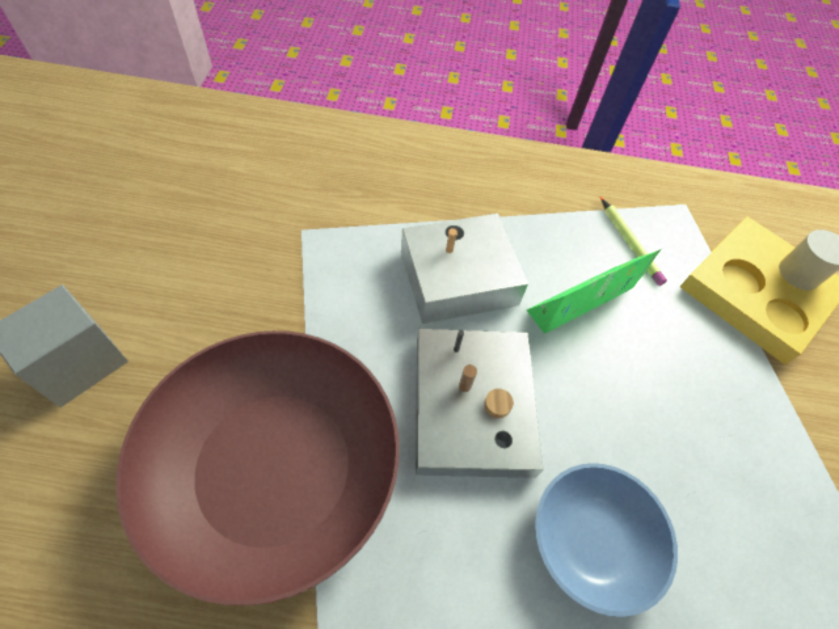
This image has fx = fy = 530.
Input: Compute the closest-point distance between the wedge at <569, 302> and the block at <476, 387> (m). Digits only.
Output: 0.024
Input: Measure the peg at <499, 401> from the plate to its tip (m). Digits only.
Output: 0.008
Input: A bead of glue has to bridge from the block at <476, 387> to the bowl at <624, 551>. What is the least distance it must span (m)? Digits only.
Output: 0.009
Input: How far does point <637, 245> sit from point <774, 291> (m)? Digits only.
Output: 0.126
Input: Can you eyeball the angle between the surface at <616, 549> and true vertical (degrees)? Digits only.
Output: 90
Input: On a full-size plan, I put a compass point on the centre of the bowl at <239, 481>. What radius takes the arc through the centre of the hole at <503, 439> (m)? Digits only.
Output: 0.171
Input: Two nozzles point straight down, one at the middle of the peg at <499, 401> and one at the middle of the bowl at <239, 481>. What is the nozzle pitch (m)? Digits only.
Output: 0.174
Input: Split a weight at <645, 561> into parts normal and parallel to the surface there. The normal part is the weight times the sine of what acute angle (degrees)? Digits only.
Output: 49
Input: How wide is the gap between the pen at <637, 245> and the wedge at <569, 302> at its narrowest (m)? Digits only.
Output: 0.021
